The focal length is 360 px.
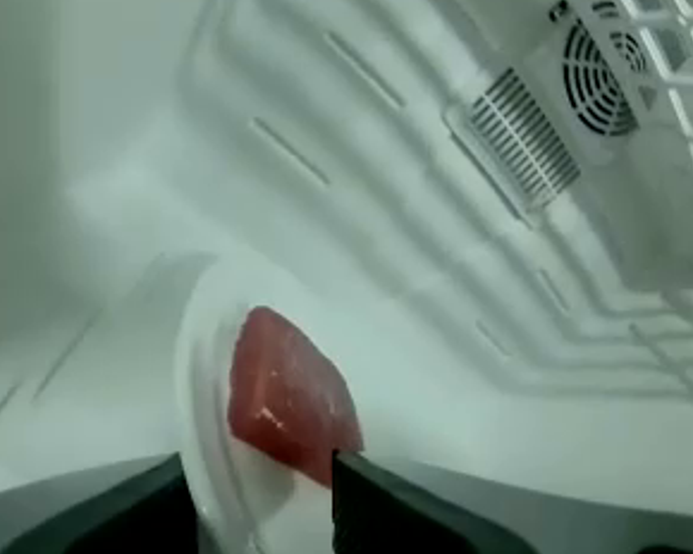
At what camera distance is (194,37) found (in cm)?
14.2

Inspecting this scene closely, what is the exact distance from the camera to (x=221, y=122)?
0.584 ft

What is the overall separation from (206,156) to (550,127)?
8.02 inches

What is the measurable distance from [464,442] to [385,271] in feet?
0.547

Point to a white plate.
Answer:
[225,495]

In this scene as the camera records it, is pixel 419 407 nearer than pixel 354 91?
No

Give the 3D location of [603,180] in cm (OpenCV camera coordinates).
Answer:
(17.5, -6.3, 22.4)

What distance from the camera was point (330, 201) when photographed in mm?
211

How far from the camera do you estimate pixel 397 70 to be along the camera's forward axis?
0.590 ft

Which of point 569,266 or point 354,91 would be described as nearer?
point 354,91

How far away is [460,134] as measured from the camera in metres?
0.202

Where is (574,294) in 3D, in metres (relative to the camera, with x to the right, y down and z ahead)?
(0.177, 0.014, 0.268)

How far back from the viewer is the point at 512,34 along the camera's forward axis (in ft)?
0.577

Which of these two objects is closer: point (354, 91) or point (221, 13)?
point (221, 13)

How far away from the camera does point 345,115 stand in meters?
0.188

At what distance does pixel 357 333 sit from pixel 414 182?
0.348 ft

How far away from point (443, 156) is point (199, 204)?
0.145 m

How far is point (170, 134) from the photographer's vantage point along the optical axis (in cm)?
17.5
